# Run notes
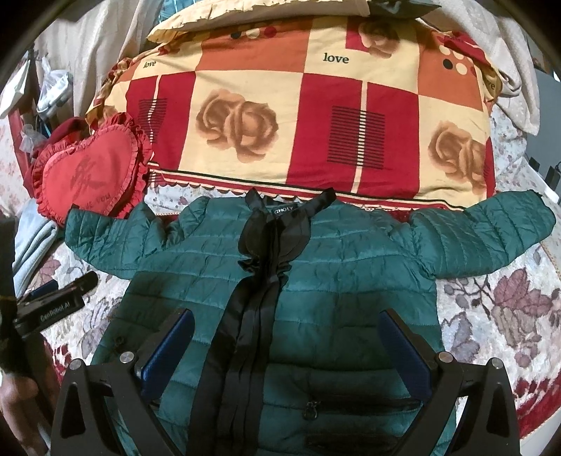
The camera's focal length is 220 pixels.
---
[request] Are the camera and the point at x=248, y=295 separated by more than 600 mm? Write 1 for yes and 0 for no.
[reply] 0
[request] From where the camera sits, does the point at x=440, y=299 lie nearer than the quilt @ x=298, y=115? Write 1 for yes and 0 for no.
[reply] 1
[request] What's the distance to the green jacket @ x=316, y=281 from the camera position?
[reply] Around 267 mm.
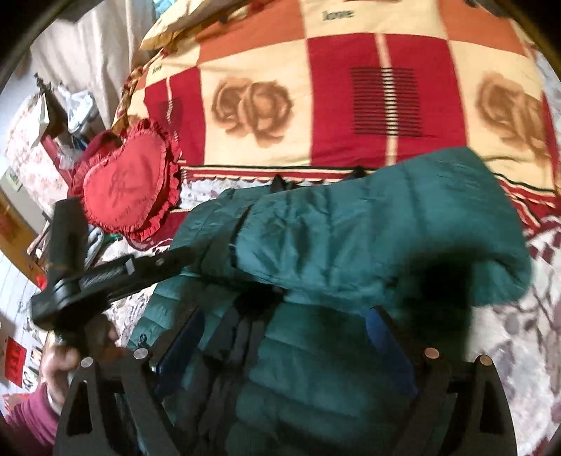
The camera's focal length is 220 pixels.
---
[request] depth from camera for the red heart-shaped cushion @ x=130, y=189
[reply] Around 506 mm.
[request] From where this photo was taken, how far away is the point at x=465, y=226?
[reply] Around 120 mm.
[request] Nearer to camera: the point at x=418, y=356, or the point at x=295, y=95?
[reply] The point at x=418, y=356.
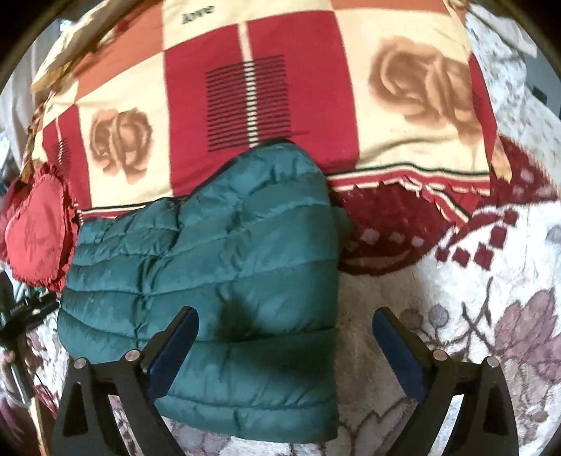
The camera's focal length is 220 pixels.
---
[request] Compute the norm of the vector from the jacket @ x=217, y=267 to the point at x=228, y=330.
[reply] Around 54 mm.
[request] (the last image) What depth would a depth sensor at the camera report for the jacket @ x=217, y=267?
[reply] Around 172 mm.
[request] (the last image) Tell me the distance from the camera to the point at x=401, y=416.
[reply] Around 117 mm.
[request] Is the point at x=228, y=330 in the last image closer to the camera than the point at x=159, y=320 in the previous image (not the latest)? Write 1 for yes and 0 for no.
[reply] 1
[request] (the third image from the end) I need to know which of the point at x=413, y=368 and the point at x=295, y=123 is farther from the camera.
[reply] The point at x=295, y=123.
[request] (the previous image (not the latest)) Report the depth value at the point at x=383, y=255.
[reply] Around 160 mm.
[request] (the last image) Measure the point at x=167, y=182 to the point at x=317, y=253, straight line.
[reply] Around 284 mm.
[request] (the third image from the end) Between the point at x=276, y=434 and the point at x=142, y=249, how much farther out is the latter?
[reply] Around 203 mm.
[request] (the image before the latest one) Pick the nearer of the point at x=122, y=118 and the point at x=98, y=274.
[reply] The point at x=98, y=274.
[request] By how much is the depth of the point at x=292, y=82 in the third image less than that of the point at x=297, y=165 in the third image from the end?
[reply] 196 mm.
